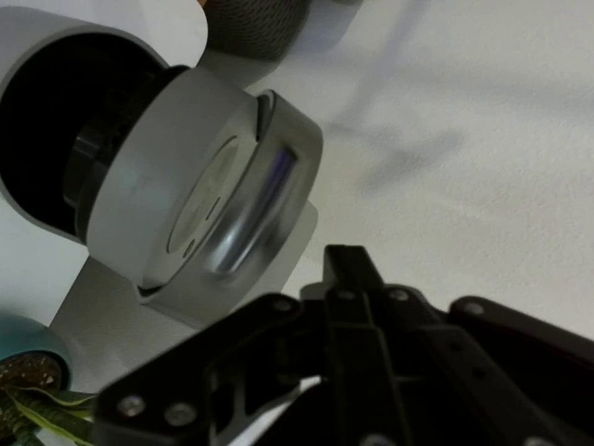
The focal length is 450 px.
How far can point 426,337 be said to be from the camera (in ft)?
0.337

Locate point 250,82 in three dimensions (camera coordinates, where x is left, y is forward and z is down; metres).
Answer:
(0.094, 0.913, -0.283)

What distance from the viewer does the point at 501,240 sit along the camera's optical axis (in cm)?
63.4

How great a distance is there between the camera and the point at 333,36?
84.6cm

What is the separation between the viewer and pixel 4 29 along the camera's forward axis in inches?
8.46

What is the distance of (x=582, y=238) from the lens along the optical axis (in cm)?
59.7

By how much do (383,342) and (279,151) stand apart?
109 millimetres

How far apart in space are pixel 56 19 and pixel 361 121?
23.97 inches

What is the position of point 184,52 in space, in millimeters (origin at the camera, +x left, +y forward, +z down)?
(150, 599, -228)

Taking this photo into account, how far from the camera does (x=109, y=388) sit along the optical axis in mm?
88

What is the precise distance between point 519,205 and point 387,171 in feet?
0.637

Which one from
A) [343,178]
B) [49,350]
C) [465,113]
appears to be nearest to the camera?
[49,350]

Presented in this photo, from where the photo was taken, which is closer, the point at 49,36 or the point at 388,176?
the point at 49,36

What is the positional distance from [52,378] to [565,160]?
2.311 ft

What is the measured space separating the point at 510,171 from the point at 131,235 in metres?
0.607

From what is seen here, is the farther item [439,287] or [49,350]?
[439,287]

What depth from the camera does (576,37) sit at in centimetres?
66.1

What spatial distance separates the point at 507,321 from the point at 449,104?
0.659 m

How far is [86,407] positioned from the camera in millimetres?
454

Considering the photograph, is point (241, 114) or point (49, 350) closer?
point (241, 114)

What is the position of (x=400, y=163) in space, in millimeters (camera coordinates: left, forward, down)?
(-162, 727, -93)

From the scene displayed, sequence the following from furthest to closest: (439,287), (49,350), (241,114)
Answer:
(439,287) → (49,350) → (241,114)

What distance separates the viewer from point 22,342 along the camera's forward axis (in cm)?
46.8
